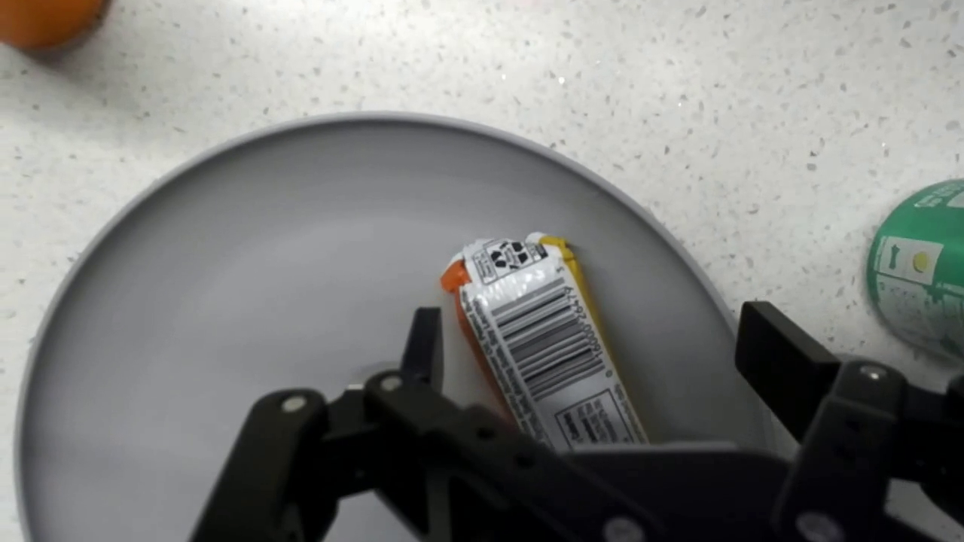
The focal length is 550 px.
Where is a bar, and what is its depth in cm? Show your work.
Position in the image: (549, 338)
Edges: (488, 371), (601, 326)
Size in the image = sqrt((601 - 488)**2 + (371 - 326)**2) = 122 px
Actual size ~ 3.8 cm
Distance = focal length * actual size / size in the image = 550 * 3.8 / 122 = 17.1 cm
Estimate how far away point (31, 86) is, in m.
0.195
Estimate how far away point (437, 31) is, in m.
0.186
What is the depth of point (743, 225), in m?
0.190
